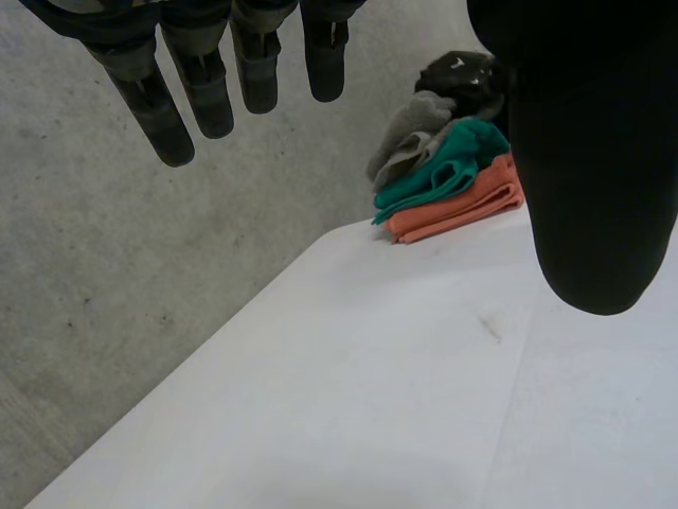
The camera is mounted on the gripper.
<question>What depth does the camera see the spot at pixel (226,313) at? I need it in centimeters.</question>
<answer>about 76 centimetres</answer>
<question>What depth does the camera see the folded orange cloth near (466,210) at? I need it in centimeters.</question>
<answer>about 61 centimetres</answer>
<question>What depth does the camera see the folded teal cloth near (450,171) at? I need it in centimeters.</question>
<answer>about 60 centimetres</answer>
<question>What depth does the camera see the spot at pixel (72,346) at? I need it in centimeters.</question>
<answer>about 57 centimetres</answer>
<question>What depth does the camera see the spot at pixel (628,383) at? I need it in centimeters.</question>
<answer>about 27 centimetres</answer>
